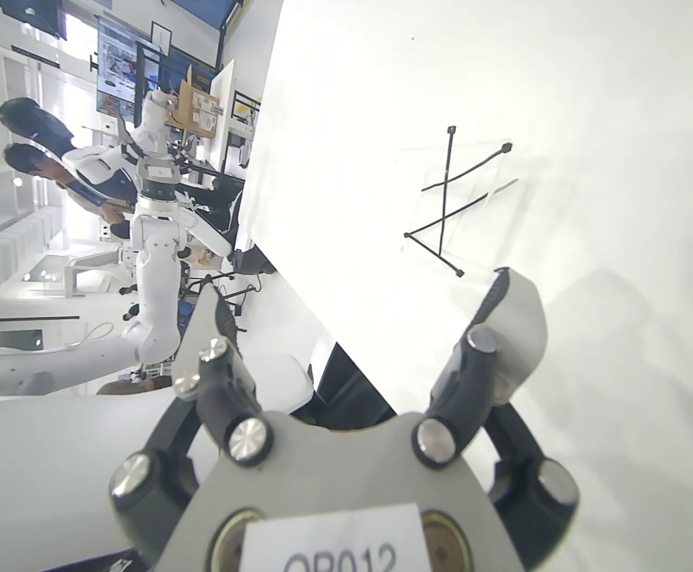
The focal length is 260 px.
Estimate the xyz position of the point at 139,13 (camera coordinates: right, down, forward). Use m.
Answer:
(-3.125, -3.844, 3.518)

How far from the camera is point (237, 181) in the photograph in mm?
2594

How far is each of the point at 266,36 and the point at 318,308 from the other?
3.482 m

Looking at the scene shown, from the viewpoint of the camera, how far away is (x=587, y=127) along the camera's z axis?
14.7 centimetres

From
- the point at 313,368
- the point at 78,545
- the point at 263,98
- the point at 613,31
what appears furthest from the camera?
the point at 313,368

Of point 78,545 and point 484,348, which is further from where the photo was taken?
point 78,545

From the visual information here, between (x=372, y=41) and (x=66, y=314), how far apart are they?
20.098ft

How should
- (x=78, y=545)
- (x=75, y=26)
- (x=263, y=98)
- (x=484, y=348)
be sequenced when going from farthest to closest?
(x=75, y=26), (x=263, y=98), (x=78, y=545), (x=484, y=348)

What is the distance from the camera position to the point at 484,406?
6.4cm

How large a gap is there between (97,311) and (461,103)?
6.078m

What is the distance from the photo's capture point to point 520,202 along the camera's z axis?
0.172 metres

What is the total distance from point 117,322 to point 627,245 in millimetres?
6113

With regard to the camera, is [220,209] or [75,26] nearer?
[220,209]

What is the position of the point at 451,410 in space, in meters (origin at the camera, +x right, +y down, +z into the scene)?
(0.027, 0.036, 0.063)

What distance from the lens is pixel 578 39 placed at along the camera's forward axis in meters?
0.153

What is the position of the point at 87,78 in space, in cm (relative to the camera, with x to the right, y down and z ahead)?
(-399.3, -295.3, 361.4)

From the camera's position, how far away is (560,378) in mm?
146

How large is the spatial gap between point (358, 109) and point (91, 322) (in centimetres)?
602.1

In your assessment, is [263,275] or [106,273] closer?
[263,275]

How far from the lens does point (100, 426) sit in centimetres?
34.2

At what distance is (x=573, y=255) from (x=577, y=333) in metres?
0.046

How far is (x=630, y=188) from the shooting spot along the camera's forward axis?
0.432 ft

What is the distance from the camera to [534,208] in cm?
16.6
